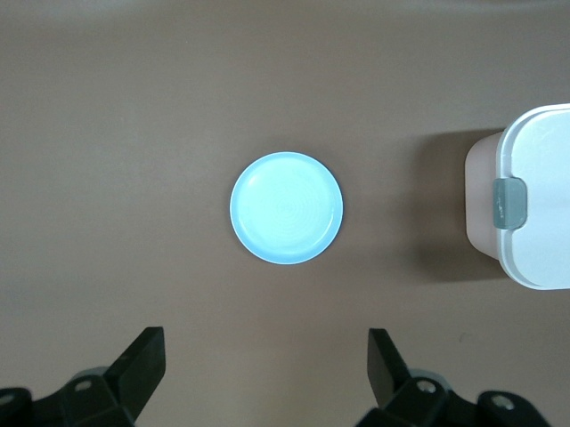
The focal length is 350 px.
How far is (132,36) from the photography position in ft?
1.834

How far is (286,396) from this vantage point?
625 mm

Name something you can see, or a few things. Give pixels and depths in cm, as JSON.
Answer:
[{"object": "box", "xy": [538, 205], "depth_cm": 43.6}]

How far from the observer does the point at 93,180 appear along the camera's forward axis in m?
0.582

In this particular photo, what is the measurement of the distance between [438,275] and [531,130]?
0.912 feet

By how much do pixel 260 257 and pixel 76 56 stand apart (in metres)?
0.449

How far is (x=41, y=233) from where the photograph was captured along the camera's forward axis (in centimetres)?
59.0

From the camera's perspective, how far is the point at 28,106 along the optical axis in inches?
22.36

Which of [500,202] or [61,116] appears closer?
[500,202]

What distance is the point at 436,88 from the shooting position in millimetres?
571

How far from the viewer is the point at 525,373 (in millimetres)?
624

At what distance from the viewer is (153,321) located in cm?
60.8

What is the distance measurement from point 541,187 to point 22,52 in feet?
2.623

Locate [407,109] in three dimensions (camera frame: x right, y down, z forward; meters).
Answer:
(0.200, -0.180, 0.574)

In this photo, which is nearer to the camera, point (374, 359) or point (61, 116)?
point (374, 359)

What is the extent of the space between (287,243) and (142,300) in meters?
0.273

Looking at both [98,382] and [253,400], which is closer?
[98,382]

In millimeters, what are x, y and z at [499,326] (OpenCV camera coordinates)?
(379, 197, 614)
